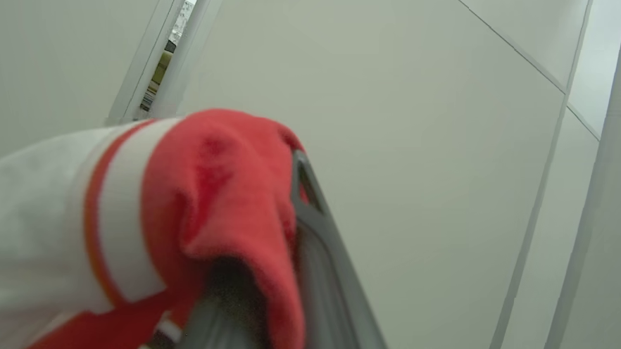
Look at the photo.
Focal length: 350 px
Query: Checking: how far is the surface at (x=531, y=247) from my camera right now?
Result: Around 94.6 cm
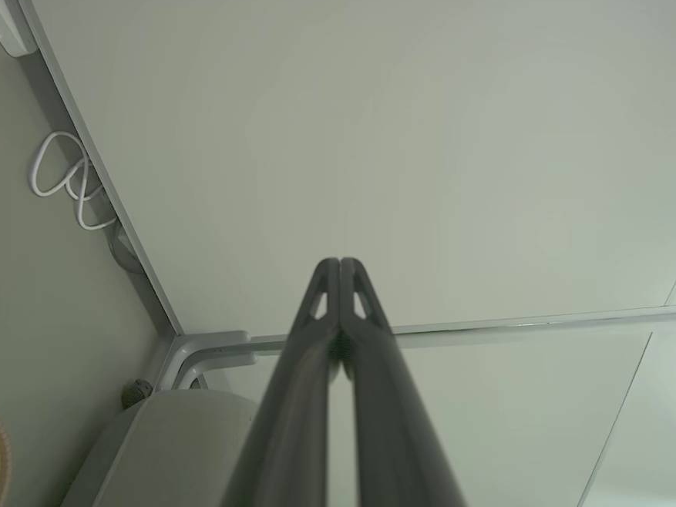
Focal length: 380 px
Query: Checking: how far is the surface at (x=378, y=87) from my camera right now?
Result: Around 60.9 cm
